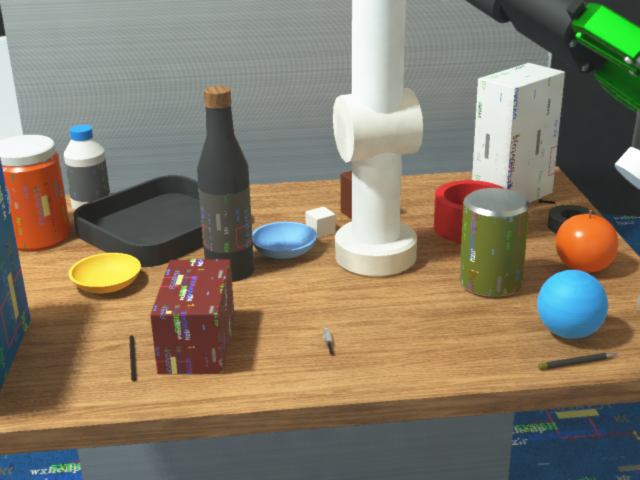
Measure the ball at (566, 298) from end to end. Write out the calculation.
Physical size ≈ 7.1 cm
Edges: (548, 279), (597, 329)
Apparent size = √((597 − 548)² + (329 − 279)²) = 70 px
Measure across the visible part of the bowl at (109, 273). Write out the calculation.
Physical size ≈ 8.1 cm
Edges: (69, 273), (138, 273)
Apparent size = 138 − 69 = 69 px
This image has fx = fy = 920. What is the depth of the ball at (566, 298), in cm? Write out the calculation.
Depth = focal length × physical size ÷ apparent size = 920 × 7.1 ÷ 70 = 93.3 cm
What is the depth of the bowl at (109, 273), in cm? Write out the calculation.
Depth = focal length × physical size ÷ apparent size = 920 × 8.1 ÷ 69 = 108.0 cm
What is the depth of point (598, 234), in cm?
107.6
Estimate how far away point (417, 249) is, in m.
1.177
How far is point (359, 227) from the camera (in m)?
1.114
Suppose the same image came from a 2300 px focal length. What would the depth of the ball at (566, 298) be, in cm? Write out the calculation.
Depth = focal length × physical size ÷ apparent size = 2300 × 7.1 ÷ 70 = 233.3 cm
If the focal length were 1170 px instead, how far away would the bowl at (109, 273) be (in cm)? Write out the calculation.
Depth = focal length × physical size ÷ apparent size = 1170 × 8.1 ÷ 69 = 137.3 cm
